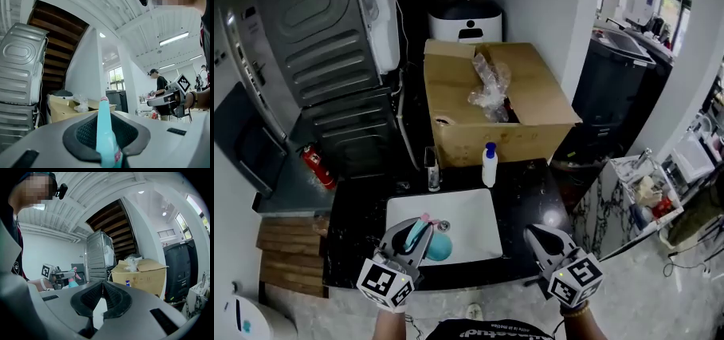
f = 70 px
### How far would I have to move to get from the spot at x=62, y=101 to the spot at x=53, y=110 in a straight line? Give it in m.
approx 0.35 m

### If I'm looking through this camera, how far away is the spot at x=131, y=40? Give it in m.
1.99 m, roughly.

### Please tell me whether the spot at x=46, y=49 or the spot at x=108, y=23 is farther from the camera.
The spot at x=108, y=23 is the farther one.

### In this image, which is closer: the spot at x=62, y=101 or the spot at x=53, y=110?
I'd say the spot at x=53, y=110.

